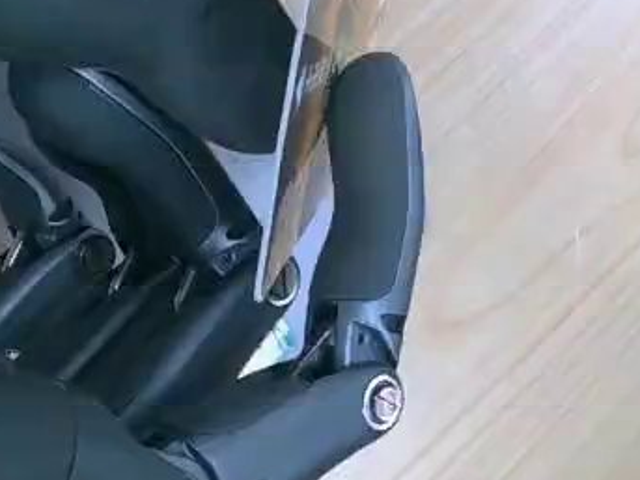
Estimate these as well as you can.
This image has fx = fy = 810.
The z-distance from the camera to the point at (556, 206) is 26.6 centimetres.
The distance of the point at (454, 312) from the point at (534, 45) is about 8.8 centimetres.
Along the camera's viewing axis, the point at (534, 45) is 25.4 centimetres out.
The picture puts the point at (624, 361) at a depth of 28.9 centimetres.
